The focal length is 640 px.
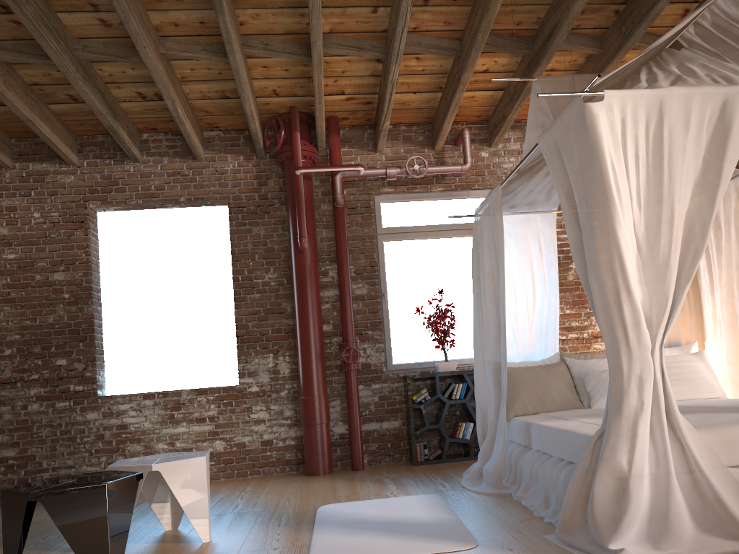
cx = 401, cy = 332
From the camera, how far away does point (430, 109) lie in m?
6.15

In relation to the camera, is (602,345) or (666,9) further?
(602,345)

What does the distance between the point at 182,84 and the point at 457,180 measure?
2.72 m

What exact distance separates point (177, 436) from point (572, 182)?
443cm

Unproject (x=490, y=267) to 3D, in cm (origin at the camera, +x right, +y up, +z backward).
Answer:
(65, 47, -466)

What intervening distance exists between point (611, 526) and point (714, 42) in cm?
273

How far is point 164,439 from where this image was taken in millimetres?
5969

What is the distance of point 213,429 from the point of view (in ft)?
19.8

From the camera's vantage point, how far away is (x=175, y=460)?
142 inches

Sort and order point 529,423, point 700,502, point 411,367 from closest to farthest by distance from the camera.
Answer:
point 700,502 < point 529,423 < point 411,367

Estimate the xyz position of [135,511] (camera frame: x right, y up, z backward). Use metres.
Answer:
(-1.99, -1.35, -4.77)

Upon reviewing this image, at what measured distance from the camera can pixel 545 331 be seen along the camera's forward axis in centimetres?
512

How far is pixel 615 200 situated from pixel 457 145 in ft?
12.7

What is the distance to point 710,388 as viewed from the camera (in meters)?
4.86

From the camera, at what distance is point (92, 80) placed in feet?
16.1

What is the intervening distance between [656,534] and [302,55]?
13.5ft

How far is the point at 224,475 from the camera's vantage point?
601cm

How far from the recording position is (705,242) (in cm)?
290

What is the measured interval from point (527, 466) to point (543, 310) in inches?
60.6

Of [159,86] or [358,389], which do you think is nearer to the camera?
[159,86]

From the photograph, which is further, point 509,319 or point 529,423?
point 509,319

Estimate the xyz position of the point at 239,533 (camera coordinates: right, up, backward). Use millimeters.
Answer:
(-963, -1204, -3804)

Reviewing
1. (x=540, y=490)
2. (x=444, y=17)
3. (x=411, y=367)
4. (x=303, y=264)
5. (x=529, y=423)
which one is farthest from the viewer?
(x=411, y=367)
